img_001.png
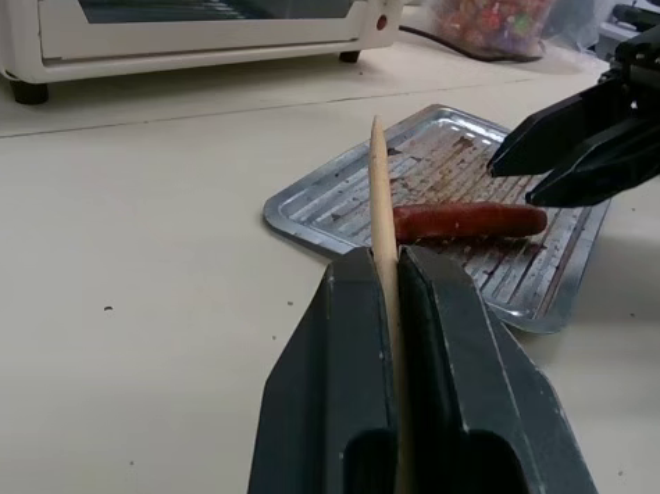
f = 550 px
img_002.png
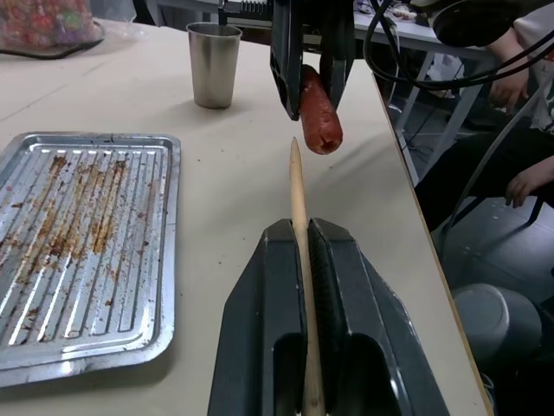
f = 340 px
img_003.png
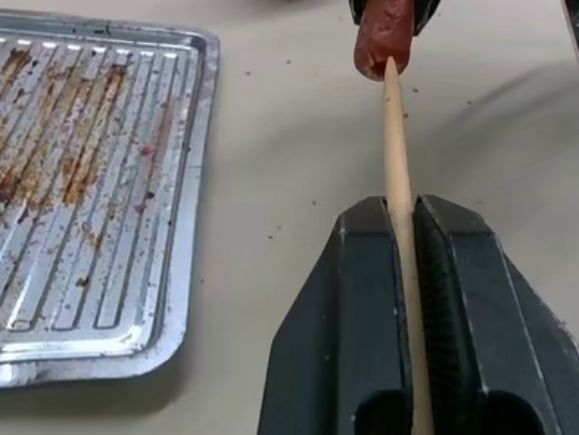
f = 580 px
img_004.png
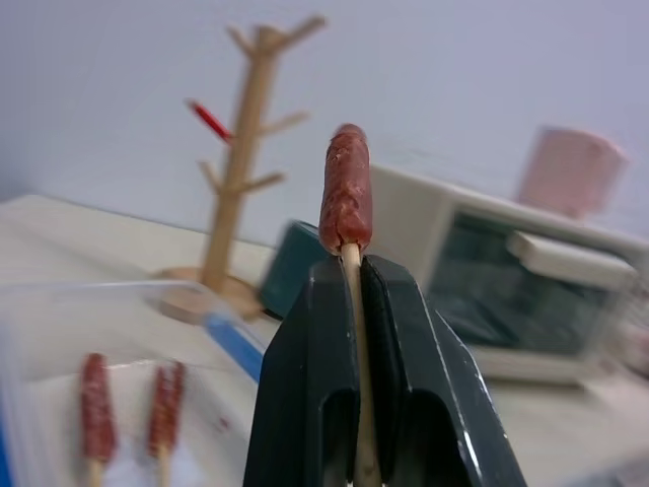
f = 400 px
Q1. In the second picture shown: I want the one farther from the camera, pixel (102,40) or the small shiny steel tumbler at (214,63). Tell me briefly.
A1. Pixel (102,40) is more distant.

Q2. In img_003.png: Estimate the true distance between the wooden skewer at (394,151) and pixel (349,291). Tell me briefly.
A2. I get 53mm.

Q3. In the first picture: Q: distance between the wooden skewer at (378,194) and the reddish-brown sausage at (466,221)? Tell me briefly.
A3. Estimated: 142mm.

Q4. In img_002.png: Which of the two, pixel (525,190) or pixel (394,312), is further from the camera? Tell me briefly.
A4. Pixel (525,190) is further away.

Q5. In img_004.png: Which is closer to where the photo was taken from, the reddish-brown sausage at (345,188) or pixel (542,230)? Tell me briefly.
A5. The reddish-brown sausage at (345,188), by the look of it.

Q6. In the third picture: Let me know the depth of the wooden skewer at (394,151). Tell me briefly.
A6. 116mm, roughly.

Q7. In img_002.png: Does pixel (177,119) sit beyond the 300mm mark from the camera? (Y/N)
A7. Y

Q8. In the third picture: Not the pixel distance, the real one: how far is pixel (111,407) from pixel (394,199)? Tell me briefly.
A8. They're about 123mm apart.

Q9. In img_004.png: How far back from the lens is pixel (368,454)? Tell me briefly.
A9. It's 66mm away.

